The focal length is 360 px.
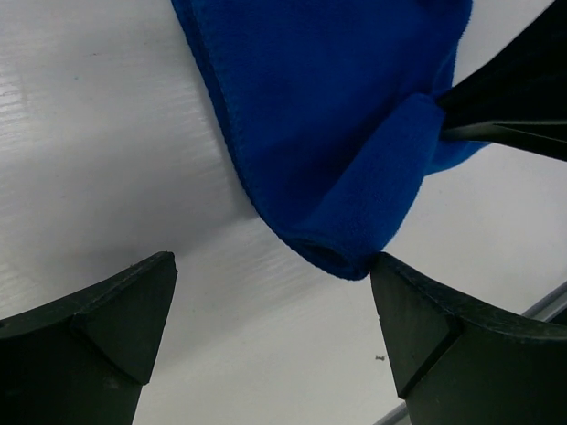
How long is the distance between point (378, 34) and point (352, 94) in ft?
0.106

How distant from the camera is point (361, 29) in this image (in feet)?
0.574

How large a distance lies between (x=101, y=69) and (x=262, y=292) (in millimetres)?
134

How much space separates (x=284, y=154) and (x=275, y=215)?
0.030 meters

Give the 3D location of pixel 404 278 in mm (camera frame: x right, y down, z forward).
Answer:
(37, 20, 109)

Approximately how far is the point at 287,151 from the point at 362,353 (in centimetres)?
17.3

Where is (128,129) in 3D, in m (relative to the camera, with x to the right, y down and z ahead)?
(-0.064, -0.034, 0.148)

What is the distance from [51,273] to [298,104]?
5.17 inches

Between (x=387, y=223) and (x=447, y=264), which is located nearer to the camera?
(x=387, y=223)

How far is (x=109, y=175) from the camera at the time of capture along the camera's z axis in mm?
149

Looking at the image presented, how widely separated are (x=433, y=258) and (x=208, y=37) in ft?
0.723

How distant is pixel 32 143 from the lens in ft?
0.438

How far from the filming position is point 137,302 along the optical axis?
0.366 ft

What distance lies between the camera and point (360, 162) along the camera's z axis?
0.508 feet

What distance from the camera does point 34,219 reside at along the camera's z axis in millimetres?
141

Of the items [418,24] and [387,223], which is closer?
[387,223]

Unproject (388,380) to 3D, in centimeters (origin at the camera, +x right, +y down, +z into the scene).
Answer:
(8.7, 14.0, 29.3)

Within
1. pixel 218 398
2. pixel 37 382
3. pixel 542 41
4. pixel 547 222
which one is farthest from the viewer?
pixel 547 222

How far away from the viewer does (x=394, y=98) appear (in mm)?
190

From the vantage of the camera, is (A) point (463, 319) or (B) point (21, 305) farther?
(B) point (21, 305)

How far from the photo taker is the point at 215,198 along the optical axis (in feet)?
0.573

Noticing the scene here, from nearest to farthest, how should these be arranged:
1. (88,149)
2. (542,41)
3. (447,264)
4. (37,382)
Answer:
(37,382)
(542,41)
(88,149)
(447,264)

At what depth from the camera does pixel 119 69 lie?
14.0cm
